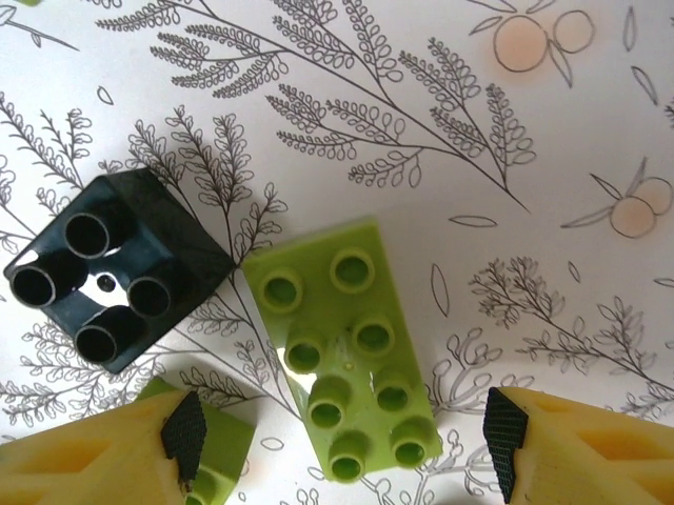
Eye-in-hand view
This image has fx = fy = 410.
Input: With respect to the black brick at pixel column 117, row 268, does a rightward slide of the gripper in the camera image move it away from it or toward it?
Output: away from it
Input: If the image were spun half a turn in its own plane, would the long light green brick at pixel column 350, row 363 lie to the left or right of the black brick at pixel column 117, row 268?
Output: left
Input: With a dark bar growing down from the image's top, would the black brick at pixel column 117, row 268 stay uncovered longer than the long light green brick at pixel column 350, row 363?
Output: no
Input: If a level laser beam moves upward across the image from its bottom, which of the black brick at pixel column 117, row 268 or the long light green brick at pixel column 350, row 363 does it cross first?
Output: the long light green brick
